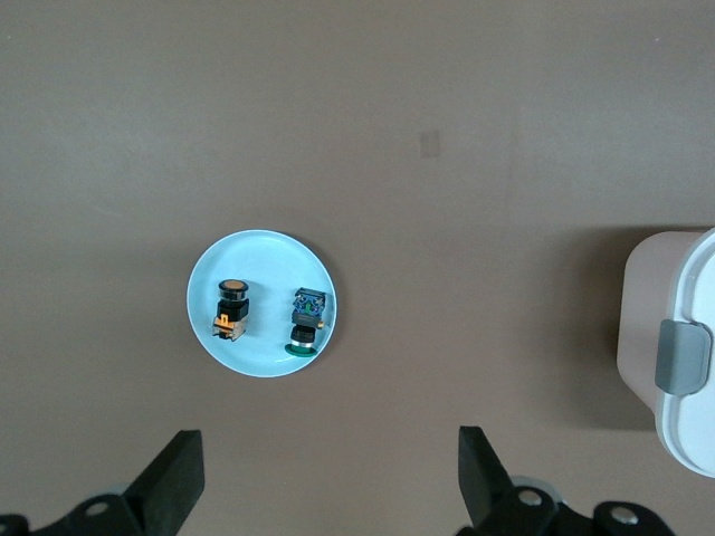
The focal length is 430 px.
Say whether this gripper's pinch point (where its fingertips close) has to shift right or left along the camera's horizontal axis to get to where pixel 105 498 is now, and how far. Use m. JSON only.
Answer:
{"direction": "left", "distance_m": 0.054}

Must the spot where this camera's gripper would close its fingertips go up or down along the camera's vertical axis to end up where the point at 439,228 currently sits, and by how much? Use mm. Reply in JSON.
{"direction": "up", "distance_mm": 115}

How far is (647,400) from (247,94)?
54.4 cm

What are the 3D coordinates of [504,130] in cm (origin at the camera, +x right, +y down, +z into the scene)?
(16.3, -16.2, 49.0)

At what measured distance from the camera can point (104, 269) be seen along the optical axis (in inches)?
21.68

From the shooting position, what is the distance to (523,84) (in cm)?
48.0

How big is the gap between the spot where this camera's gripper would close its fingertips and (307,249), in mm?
358

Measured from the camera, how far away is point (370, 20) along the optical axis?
0.479 metres

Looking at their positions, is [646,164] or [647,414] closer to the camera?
[646,164]

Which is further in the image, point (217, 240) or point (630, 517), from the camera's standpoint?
point (217, 240)

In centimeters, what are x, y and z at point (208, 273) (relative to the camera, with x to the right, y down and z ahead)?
(-19.0, 0.0, 53.7)

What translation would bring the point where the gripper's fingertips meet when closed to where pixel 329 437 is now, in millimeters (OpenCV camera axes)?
(-32, 155, 407)

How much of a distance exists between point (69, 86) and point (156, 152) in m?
0.128

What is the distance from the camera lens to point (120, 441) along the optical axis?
0.594 meters

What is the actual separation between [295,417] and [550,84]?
0.506m

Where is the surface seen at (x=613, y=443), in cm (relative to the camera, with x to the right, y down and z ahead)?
(32.2, 21.8, 54.7)

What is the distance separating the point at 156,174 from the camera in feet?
1.721

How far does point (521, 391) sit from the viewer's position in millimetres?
543

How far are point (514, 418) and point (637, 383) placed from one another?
15.1 cm

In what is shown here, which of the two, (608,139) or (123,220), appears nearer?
(608,139)

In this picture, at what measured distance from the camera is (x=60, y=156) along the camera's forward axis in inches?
20.80

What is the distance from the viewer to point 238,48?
19.40 inches

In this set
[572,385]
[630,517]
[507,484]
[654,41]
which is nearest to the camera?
[630,517]

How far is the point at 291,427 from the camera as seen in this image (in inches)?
22.54

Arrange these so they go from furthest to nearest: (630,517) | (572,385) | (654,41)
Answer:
(572,385) → (654,41) → (630,517)

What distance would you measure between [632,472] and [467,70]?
0.540 meters

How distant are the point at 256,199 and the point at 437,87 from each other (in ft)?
0.809
